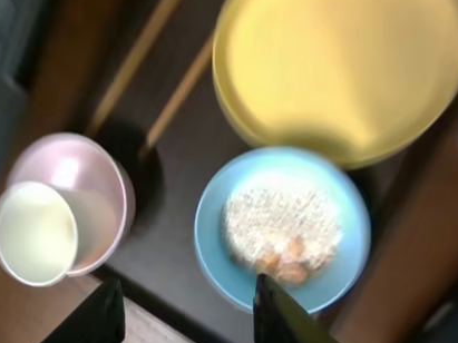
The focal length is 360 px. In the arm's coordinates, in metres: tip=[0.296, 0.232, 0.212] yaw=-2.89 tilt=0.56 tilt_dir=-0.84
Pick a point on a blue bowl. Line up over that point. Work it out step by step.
Blue bowl: at (288, 163)
Going straight down, the gripper lands at: (256, 232)
Offset right in the image: about 0.027 m
Offset up in the image: about 0.055 m
Image right, in the arm's axes = (cos(yaw), sin(yaw)) = (cos(-2.89), sin(-2.89)) = (-0.969, -0.249)
Image up, in the arm's axes = (-sin(yaw), cos(yaw)) = (0.249, -0.969)
Move = offset right * image right + offset up * image up = 0.027 * (-0.969, -0.249) + 0.055 * (0.249, -0.969) = (-0.012, -0.060) m
New position = tip + move = (0.296, 0.232) + (-0.012, -0.060) = (0.284, 0.172) m
Distance to move = sqrt((-0.012)^2 + (-0.060)^2) = 0.061 m
Lined up already (within 0.02 m)? 0.061 >= 0.02, so no
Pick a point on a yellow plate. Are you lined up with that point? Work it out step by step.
Yellow plate: at (342, 55)
Going straight down, the gripper lands at: (256, 232)
Offset right in the image: about 0.070 m
Offset up in the image: about 0.145 m
Image right, in the arm's axes = (cos(yaw), sin(yaw)) = (cos(-2.89), sin(-2.89)) = (-0.969, -0.249)
Image up, in the arm's axes = (-sin(yaw), cos(yaw)) = (0.249, -0.969)
Move = offset right * image right + offset up * image up = 0.070 * (-0.969, -0.249) + 0.145 * (0.249, -0.969) = (-0.032, -0.158) m
New position = tip + move = (0.296, 0.232) + (-0.032, -0.158) = (0.264, 0.074) m
Distance to move = sqrt((-0.032)^2 + (-0.158)^2) = 0.161 m
Lined up (within 0.02 m)? 0.161 >= 0.02, so no
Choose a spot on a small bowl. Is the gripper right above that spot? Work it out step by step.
Small bowl: at (65, 163)
Going straight down, the gripper lands at: (256, 232)
Offset right in the image: about -0.170 m
Offset up in the image: about 0.060 m
Image right, in the arm's axes = (cos(yaw), sin(yaw)) = (cos(-2.89), sin(-2.89)) = (-0.969, -0.249)
Image up, in the arm's axes = (-sin(yaw), cos(yaw)) = (0.249, -0.969)
Move = offset right * image right + offset up * image up = -0.170 * (-0.969, -0.249) + 0.060 * (0.249, -0.969) = (0.180, -0.016) m
New position = tip + move = (0.296, 0.232) + (0.180, -0.016) = (0.476, 0.216) m
Distance to move = sqrt(0.180^2 + (-0.016)^2) = 0.181 m
Lined up (within 0.02 m)? 0.181 >= 0.02, so no
